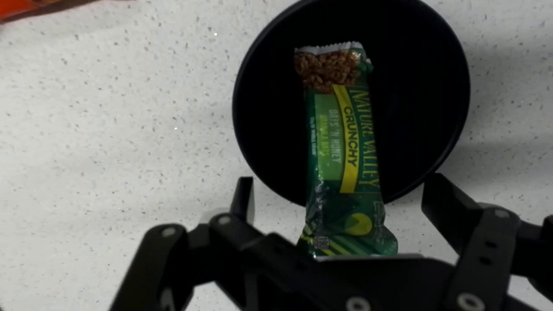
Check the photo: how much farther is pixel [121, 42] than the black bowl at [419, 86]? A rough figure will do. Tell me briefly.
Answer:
It's 0.03 m farther away.
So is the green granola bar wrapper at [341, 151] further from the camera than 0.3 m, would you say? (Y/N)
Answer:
N
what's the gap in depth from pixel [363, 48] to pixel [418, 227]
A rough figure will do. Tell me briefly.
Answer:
0.09 m farther.
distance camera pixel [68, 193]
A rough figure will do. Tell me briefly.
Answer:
0.26 m, roughly.
